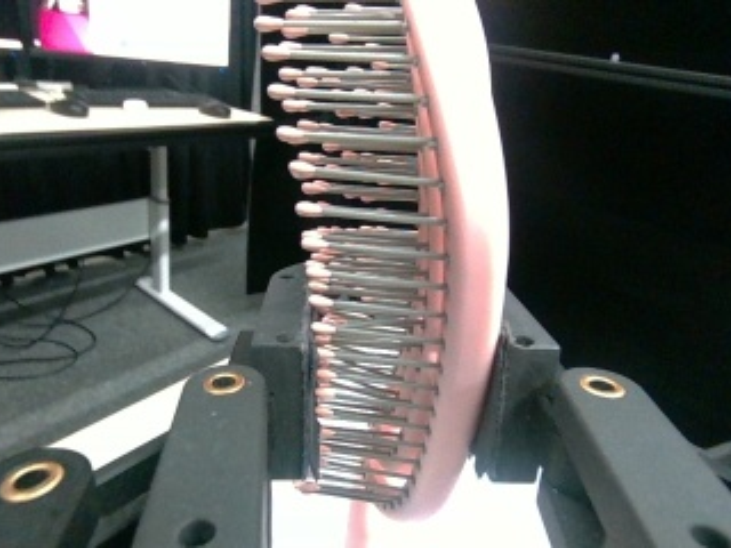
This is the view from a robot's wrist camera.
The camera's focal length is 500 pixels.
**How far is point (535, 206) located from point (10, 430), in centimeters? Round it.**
roughly 142 centimetres

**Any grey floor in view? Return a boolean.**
true

